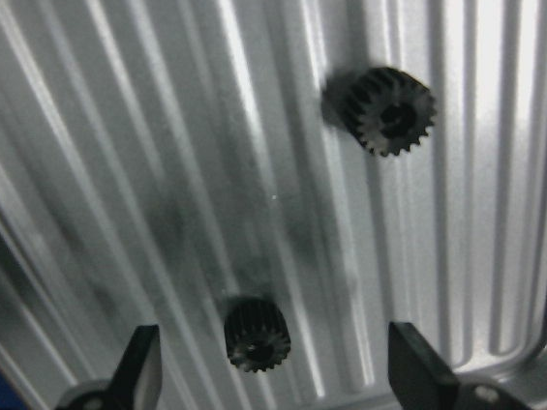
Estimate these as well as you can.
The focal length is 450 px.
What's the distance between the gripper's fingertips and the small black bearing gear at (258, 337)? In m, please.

Roughly 0.018 meters.

